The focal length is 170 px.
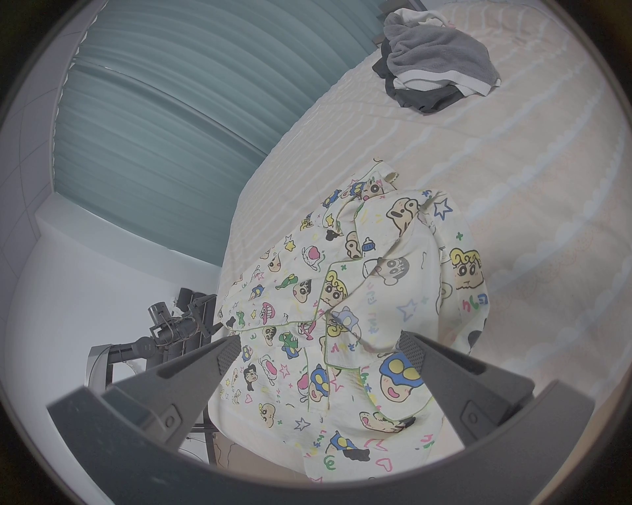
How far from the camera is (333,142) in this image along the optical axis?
0.430 meters

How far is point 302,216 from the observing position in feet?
1.274

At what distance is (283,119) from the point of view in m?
1.099

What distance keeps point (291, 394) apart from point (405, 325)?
0.656 feet

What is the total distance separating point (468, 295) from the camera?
116mm

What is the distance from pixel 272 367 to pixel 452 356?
0.296 m

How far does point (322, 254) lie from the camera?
27.4cm

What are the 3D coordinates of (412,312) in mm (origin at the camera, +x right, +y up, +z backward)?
(97, -60, -152)

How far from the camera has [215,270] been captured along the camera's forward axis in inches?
86.89

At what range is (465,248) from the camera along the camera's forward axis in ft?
0.428

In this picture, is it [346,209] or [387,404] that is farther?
[346,209]

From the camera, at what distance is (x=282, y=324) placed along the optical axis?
289mm

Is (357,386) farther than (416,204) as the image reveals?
No

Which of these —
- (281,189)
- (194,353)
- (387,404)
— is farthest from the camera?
(281,189)

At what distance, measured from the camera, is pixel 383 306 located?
179 millimetres

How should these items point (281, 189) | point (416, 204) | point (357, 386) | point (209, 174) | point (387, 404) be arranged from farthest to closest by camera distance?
point (209, 174) → point (281, 189) → point (416, 204) → point (357, 386) → point (387, 404)

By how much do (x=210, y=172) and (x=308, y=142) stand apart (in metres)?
1.214

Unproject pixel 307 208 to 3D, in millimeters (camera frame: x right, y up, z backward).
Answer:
(-18, 102, -389)

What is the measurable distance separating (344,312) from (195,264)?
2409 mm

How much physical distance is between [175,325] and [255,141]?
1378 millimetres

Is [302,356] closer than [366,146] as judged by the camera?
Yes

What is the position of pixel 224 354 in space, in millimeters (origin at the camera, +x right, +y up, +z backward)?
(-46, -52, -73)

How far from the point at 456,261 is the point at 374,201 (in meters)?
0.123
